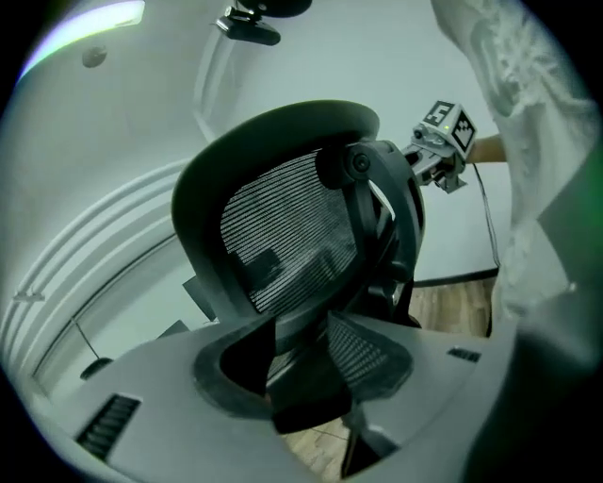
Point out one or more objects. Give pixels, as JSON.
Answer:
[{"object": "backrest", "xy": [282, 226]}]

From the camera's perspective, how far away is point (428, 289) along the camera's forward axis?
992 mm
